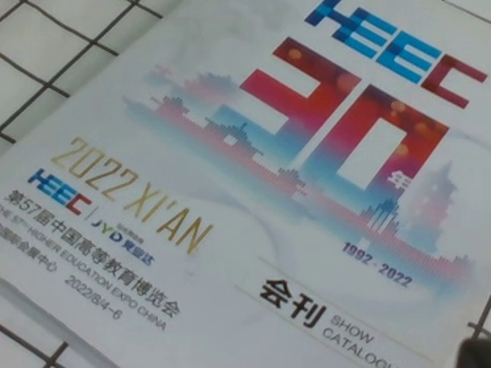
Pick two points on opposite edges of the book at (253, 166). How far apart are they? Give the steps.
Physical size ≈ 21.7 cm
Endpoints: (101, 72), (482, 308)
Size in the image = √((482 − 101)² + (308 − 72)²) = 448 px
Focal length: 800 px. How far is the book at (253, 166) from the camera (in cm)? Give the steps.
Distance = focal length × physical size / size in the image = 800 × 21.7 / 448 = 38.8 cm
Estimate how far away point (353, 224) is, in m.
0.370
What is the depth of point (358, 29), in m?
0.448
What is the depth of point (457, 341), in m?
0.341
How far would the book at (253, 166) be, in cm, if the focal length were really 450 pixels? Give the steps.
Distance = focal length × physical size / size in the image = 450 × 21.7 / 448 = 21.8 cm
